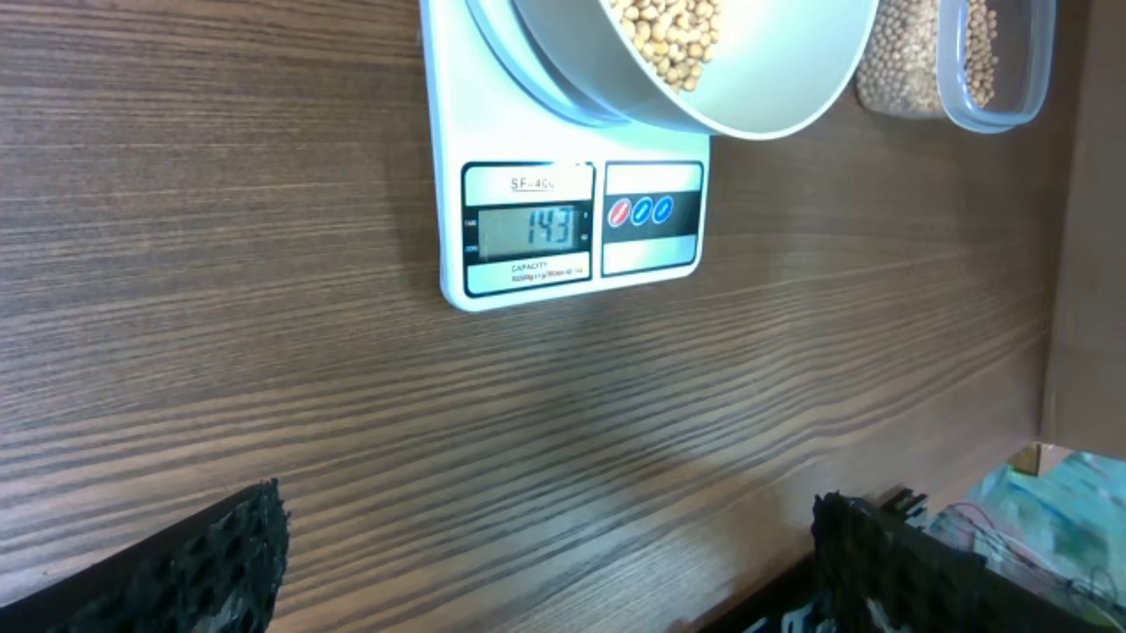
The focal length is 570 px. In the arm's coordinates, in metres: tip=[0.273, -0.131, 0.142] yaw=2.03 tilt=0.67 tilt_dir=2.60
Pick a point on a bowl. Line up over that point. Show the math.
Bowl: at (780, 71)
Going straight down, the gripper lands at: (338, 364)
Gap right in the image ≈ 0.166 m
Gap up in the image ≈ 0.124 m
Image right, in the arm's axes = (cos(yaw), sin(yaw)) = (cos(2.03), sin(2.03)) = (-0.443, 0.896)
Image up, in the arm's axes = (-sin(yaw), cos(yaw)) = (-0.896, -0.443)
Move = gap right * image right + gap up * image up = 0.166 * (-0.443, 0.896) + 0.124 * (-0.896, -0.443) = (-0.185, 0.094) m
Goal = tip + move = (0.273, -0.131) + (-0.185, 0.094) = (0.088, -0.037) m
Distance to move = sqrt((-0.185)^2 + 0.094^2) = 0.208 m
Lined up before the move (within 0.02 m)? 0.208 >= 0.02, so no
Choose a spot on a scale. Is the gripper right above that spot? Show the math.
Scale: at (572, 183)
Going straight down, the gripper lands at: (338, 364)
Gap right in the image ≈ 0.098 m
Gap up in the image ≈ 0.076 m
Image right, in the arm's axes = (cos(yaw), sin(yaw)) = (cos(2.03), sin(2.03)) = (-0.443, 0.896)
Image up, in the arm's axes = (-sin(yaw), cos(yaw)) = (-0.896, -0.443)
Move = gap right * image right + gap up * image up = 0.098 * (-0.443, 0.896) + 0.076 * (-0.896, -0.443) = (-0.112, 0.054) m
Goal = tip + move = (0.273, -0.131) + (-0.112, 0.054) = (0.161, -0.077) m
Distance to move = sqrt((-0.112)^2 + 0.054^2) = 0.124 m
Lined up (within 0.02 m)? 0.124 >= 0.02, so no
